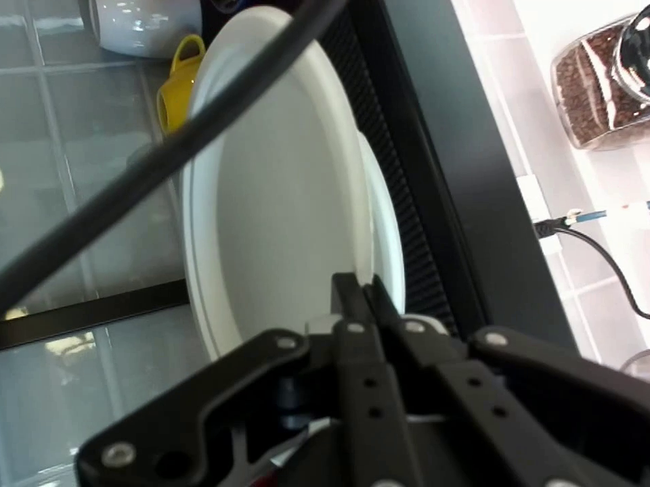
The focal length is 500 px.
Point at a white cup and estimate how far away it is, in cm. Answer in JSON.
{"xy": [141, 28], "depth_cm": 49.5}
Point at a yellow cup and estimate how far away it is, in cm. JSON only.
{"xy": [175, 92], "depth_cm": 46.5}
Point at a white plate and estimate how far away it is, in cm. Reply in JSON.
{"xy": [277, 208], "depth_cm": 23.0}
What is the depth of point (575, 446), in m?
0.104
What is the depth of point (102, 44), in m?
0.513
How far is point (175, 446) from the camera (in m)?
0.087
